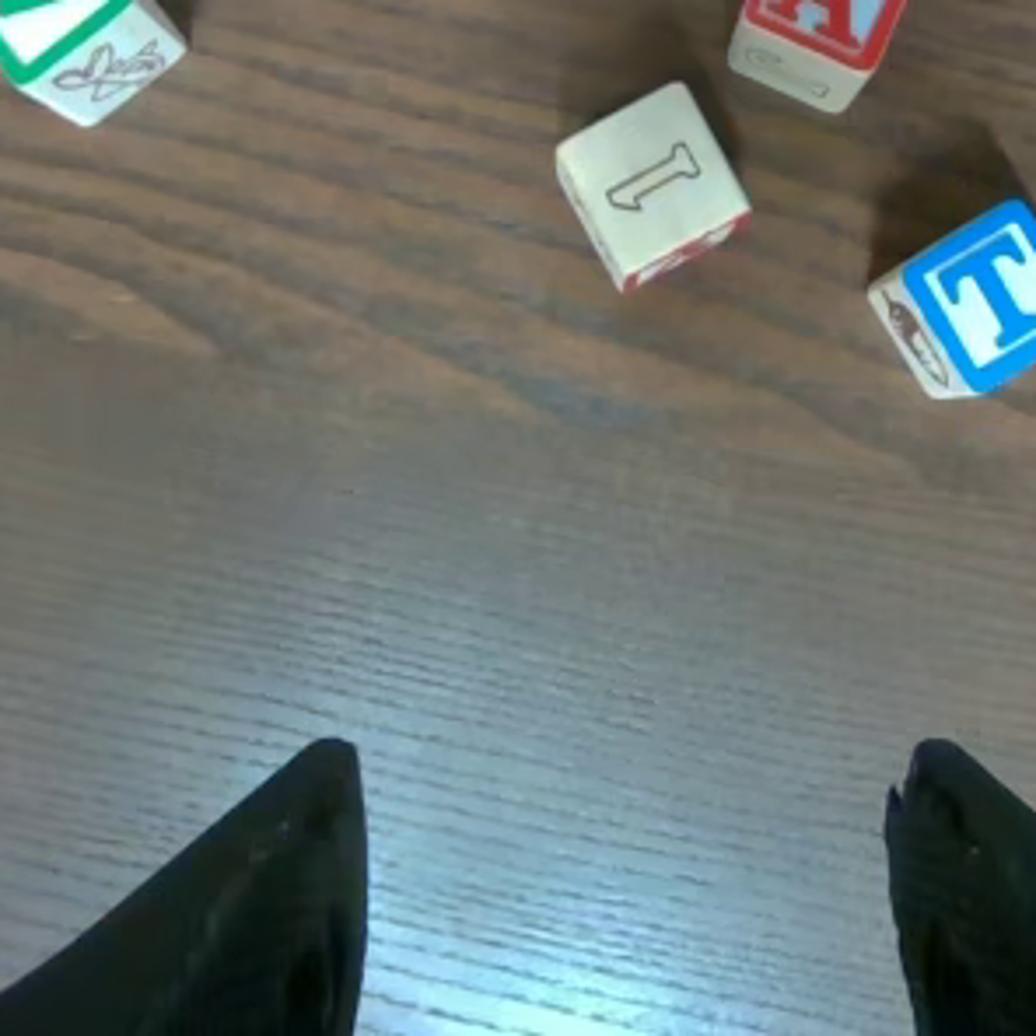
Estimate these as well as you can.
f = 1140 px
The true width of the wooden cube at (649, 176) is three centimetres.
